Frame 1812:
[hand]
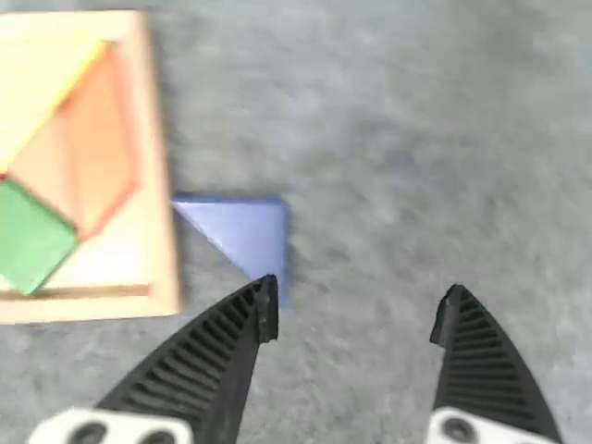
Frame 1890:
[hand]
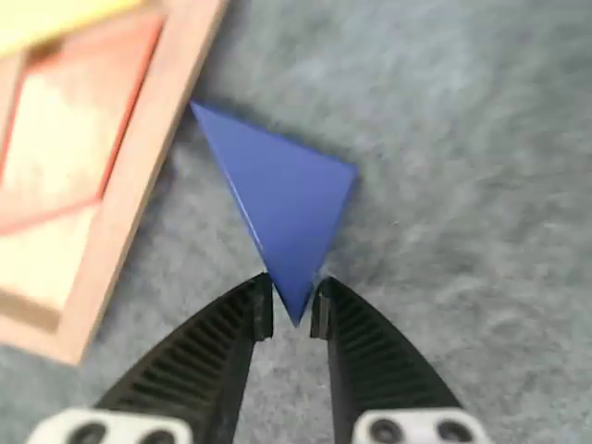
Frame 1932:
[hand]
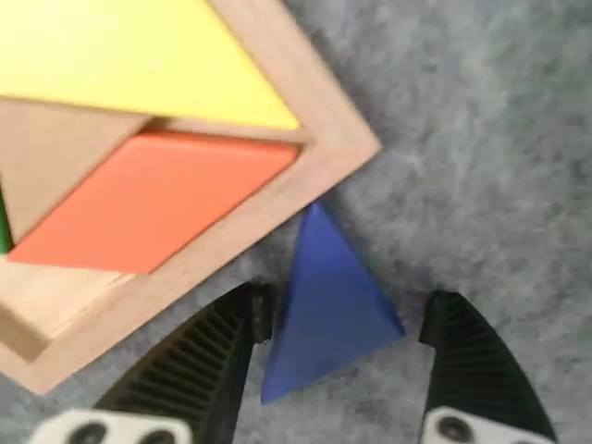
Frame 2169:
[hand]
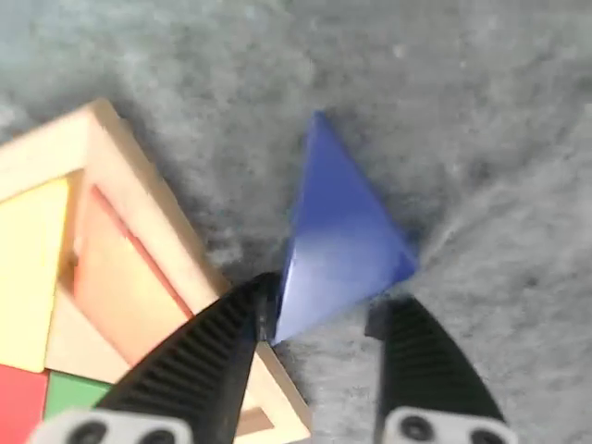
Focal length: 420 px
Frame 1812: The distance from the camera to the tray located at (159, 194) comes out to 174 mm.
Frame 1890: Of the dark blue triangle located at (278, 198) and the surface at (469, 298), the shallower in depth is the dark blue triangle located at (278, 198).
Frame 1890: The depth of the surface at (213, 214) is 132 mm.
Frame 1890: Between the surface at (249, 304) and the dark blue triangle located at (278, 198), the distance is 29 mm.
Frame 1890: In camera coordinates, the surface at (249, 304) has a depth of 110 mm.
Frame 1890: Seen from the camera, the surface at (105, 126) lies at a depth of 111 mm.
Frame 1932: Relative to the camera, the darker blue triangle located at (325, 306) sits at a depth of 114 mm.
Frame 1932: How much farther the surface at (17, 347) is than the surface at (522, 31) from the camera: 31 mm.
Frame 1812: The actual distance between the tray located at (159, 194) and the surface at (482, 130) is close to 141 mm.
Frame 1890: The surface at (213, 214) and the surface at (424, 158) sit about 67 mm from each other.
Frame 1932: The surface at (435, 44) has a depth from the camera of 91 mm.
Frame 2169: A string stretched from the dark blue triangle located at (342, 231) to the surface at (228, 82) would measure 45 mm.
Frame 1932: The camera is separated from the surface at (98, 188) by 98 mm.
